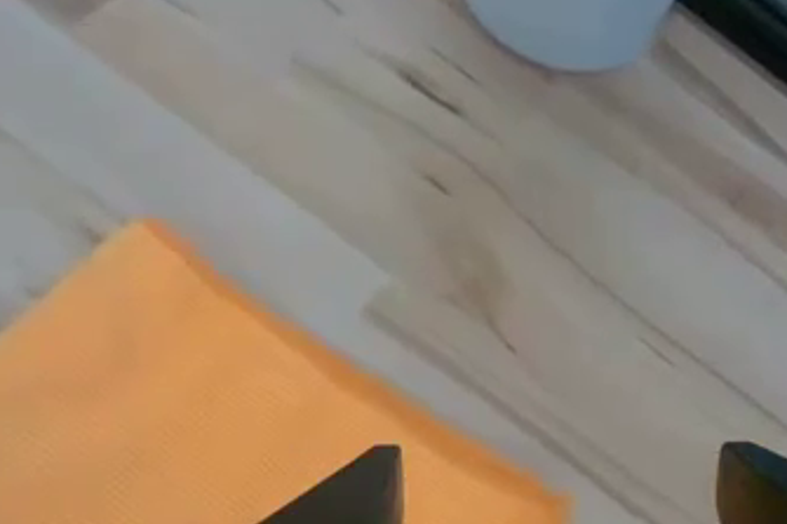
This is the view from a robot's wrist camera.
Measuring sideways from the orange towel located at (x=149, y=414), which edge of the frame, left or right, could a ruler reach in the shortest distance?
[a] right
[b] left
Answer: b
Could the gripper sweep through the whole left half of the photo and hit the part of the orange towel located at (x=149, y=414)?
[a] yes
[b] no
Answer: a
